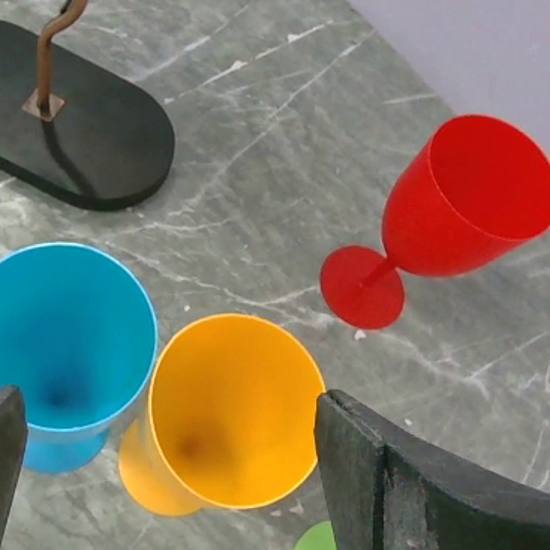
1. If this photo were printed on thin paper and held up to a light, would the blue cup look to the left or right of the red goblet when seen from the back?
Right.
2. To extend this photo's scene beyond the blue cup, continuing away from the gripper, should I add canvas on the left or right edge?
Left.
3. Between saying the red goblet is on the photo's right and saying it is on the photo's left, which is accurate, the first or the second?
The first.
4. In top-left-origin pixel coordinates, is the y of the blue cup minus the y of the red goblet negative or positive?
Positive.
